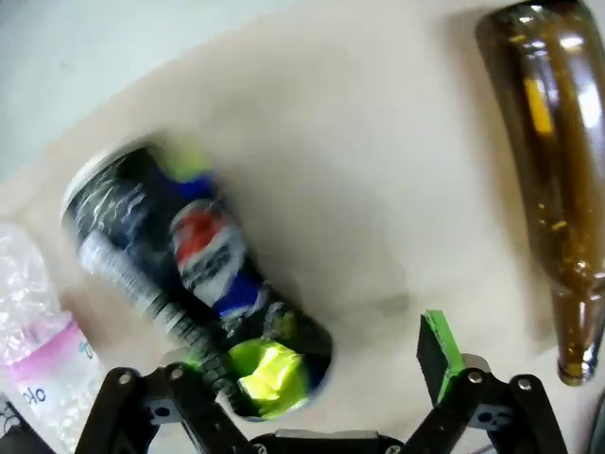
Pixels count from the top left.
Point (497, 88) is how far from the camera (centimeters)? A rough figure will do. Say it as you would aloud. Eleven centimetres.
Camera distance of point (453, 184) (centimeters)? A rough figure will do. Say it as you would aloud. Fourteen centimetres.
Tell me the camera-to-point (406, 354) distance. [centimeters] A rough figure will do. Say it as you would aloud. Sixteen centimetres.
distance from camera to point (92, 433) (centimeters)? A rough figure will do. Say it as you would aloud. Seven centimetres.
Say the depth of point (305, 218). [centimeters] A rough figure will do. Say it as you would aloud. Fourteen centimetres.
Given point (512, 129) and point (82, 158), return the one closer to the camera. Point (512, 129).
